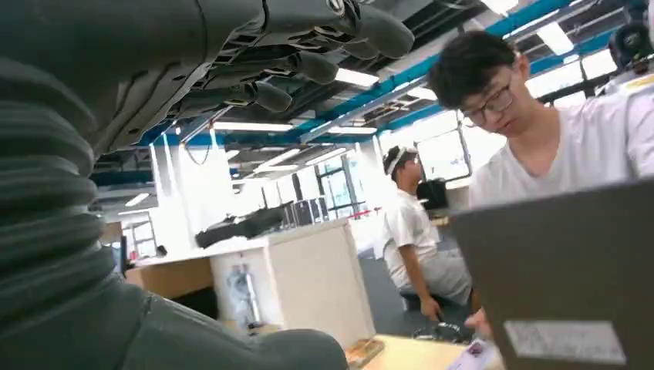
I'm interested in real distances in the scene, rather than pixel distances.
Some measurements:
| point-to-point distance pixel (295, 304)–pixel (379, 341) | 0.179m |
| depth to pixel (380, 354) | 0.559m |
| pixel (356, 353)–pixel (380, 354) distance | 0.041m |
